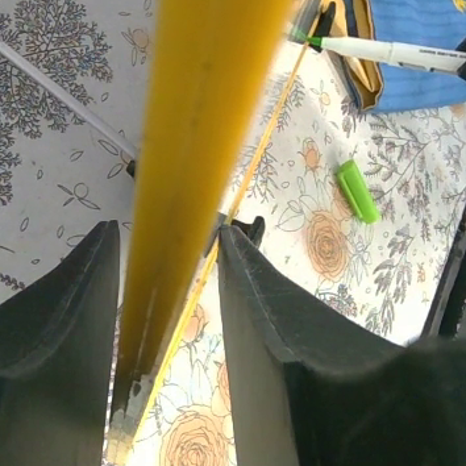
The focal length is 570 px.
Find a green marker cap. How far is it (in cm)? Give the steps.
Position in the image: (352, 183)
Edges: (342, 164), (371, 223)
Size in pixels = √((371 − 342)² + (223 − 164)²) = 66 px
Real size ≈ 4.3 cm
Distance from the camera = focal length × real size ÷ size in pixels = 570 × 4.3 ÷ 66 = 37.1 cm
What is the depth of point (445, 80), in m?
0.47
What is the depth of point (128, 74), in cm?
26.6
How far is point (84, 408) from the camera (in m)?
0.09
